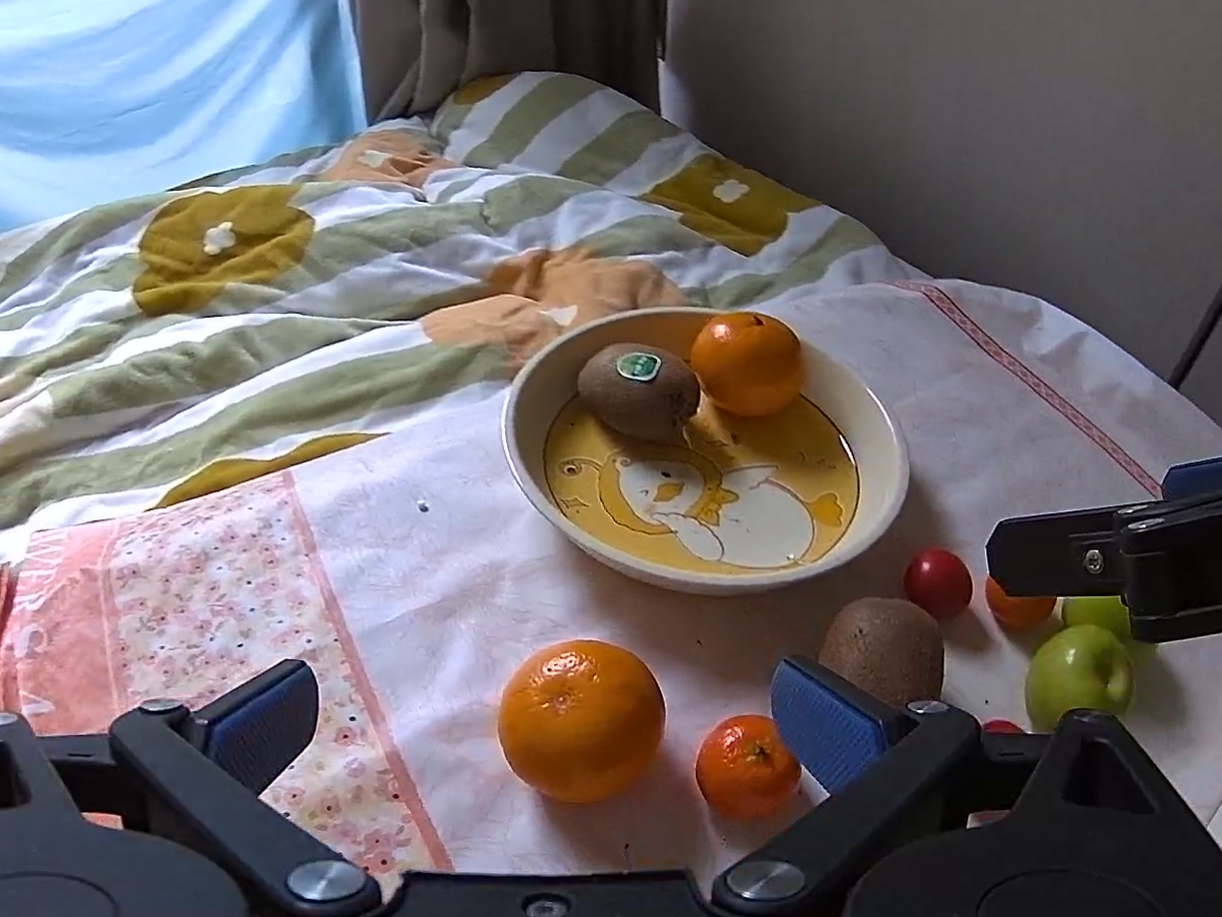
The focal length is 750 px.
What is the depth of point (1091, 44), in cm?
59.8
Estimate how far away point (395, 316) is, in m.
0.81
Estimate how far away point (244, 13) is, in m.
1.12
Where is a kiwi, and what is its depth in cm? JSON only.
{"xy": [644, 393], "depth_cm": 36.0}
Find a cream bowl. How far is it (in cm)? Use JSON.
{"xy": [544, 384], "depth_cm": 39.0}
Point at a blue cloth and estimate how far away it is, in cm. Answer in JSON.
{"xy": [150, 45], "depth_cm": 107.3}
